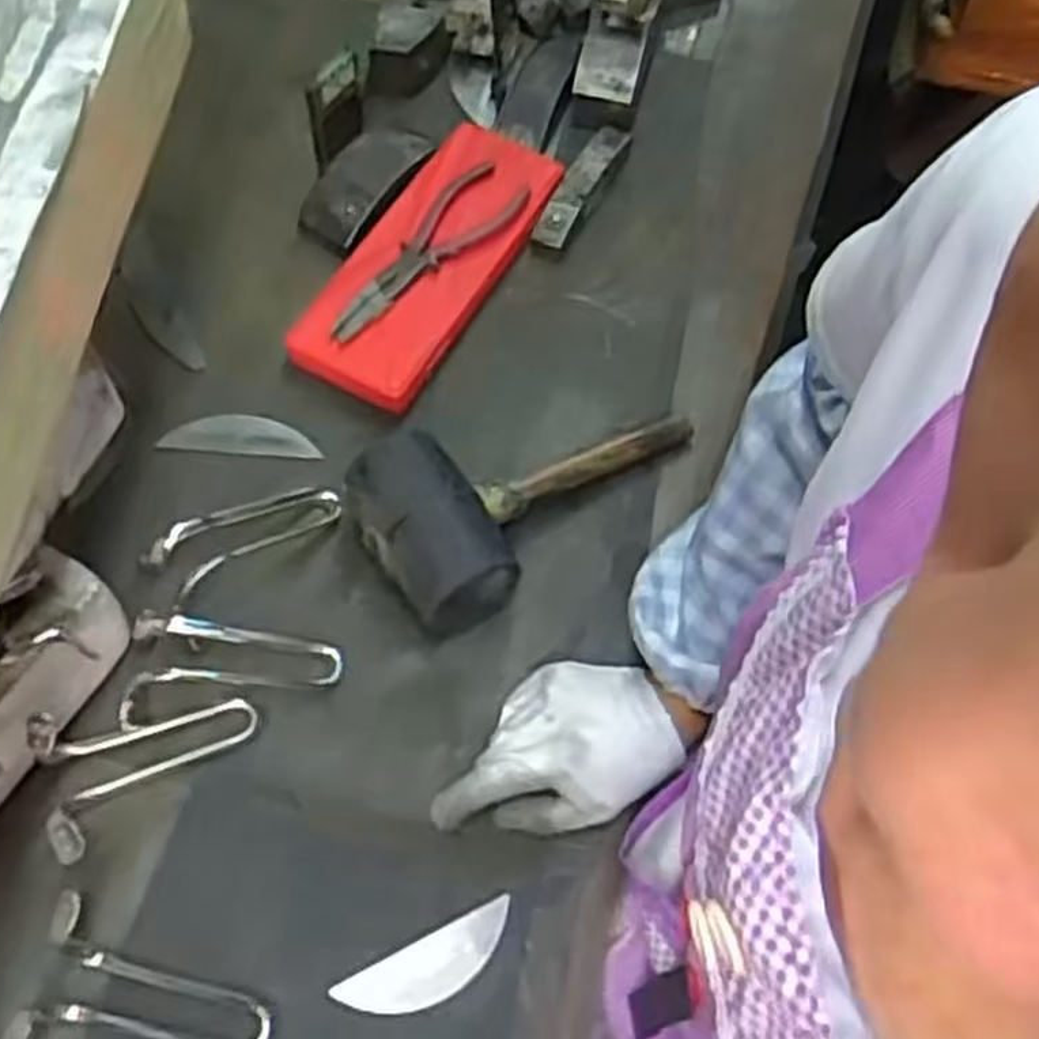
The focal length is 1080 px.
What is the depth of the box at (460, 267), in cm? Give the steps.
Edges: (514, 141), (336, 388)
True size ≈ 22.8 cm
Apparent size = √((514 − 336)² + (388 − 141)²) = 304 px
Distance = focal length × true size ÷ apparent size = 1080 × 22.8 ÷ 304 = 81.0 cm
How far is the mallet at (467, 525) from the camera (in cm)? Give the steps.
Edges: (431, 637), (678, 417)
True size ≈ 21.4 cm
Apparent size = √((678 − 431)² + (637 − 417)²) = 331 px
Distance = focal length × true size ÷ apparent size = 1080 × 21.4 ÷ 331 = 69.8 cm
